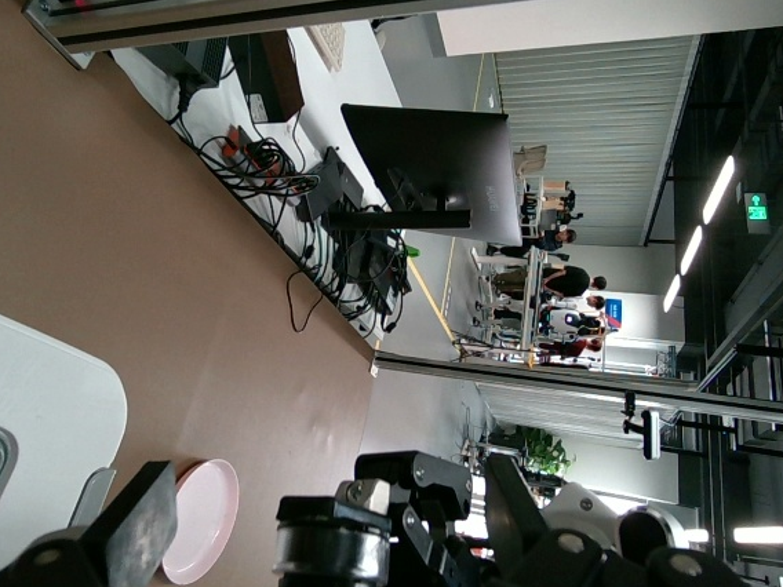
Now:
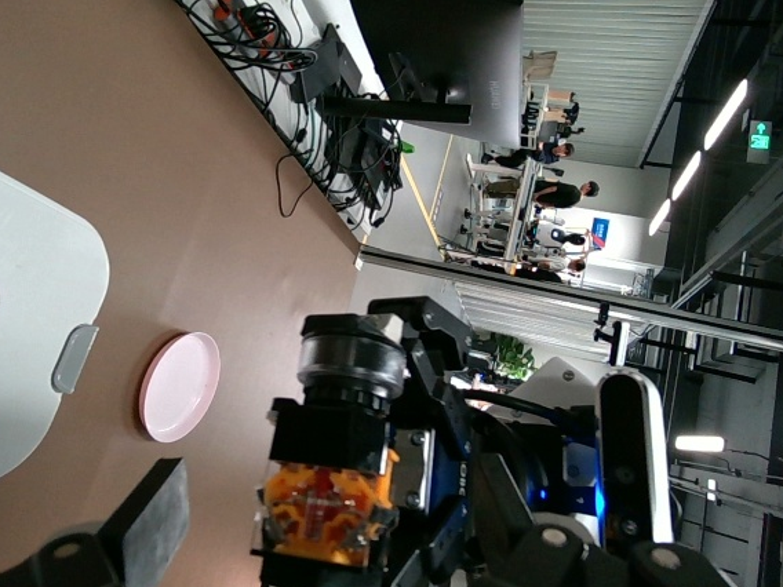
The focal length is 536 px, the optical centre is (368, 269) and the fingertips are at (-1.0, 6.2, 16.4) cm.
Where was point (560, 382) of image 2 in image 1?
[578, 513]
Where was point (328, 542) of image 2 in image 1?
out of view
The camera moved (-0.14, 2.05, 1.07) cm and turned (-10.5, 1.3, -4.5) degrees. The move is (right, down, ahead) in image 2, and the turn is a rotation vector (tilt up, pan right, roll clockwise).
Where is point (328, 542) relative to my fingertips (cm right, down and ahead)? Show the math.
Same point in image 1: out of view, so can't triangulate
Depth by eye ≈ 14.8 cm
Right of the camera = (x - centre x) * depth / focal length = (328 - 368) * 14.8 / 536 = -1.1 cm
Down from the camera = (y - centre y) * depth / focal length = (542 - 269) * 14.8 / 536 = 7.5 cm
From the fingertips = (right, down, depth) - fingertips = (-1.1, 7.5, 14.8) - (-1.0, 6.2, 16.4) = (-0.1, 1.3, -1.6) cm
If I closed now, would that point be between the fingertips? maybe
